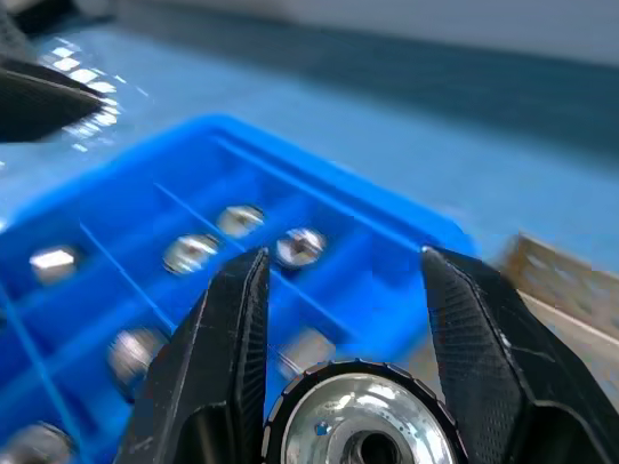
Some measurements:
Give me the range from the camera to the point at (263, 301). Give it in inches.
approximately 3.4 in
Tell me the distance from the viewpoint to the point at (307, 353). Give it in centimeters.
approximately 20.4 cm
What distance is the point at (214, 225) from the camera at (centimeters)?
approximately 27.0 cm
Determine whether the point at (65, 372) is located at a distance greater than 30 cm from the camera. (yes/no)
no
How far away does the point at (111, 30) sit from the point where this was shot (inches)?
approximately 29.1 in
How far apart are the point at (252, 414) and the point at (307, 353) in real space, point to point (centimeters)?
approximately 13.9 cm
